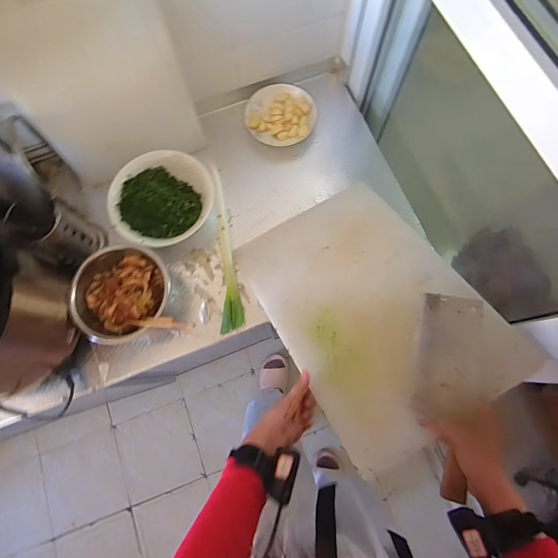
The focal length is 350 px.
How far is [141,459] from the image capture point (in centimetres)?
142.5

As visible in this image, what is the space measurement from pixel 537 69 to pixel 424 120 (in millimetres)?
397

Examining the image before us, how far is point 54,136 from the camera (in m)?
0.699

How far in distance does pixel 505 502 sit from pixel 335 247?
47.6cm

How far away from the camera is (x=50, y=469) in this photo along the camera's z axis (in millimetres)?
1415

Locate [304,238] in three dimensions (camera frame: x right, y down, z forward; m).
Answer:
(0.053, -0.086, 0.734)

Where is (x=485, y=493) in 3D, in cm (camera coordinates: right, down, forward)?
(27.6, 28.7, 47.2)

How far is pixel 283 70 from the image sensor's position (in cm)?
91.5

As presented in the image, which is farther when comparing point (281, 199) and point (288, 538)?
point (281, 199)

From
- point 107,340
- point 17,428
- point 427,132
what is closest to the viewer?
point 107,340

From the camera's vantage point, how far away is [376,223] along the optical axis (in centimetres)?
72.0

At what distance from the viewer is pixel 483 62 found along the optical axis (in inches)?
19.32

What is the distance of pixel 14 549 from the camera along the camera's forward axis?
1384 millimetres

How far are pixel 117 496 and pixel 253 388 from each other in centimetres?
68.6

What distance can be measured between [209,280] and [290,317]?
21.3 centimetres

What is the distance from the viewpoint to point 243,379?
147.4 cm

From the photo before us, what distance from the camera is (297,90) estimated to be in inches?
33.31

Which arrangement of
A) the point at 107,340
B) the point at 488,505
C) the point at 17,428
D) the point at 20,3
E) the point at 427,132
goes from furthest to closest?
the point at 17,428 → the point at 427,132 → the point at 107,340 → the point at 20,3 → the point at 488,505

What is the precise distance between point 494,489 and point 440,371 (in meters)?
0.163

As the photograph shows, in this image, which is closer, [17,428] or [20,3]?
[20,3]

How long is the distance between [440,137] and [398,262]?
13.58 inches

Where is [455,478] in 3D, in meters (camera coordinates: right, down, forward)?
(0.252, 0.285, 0.504)
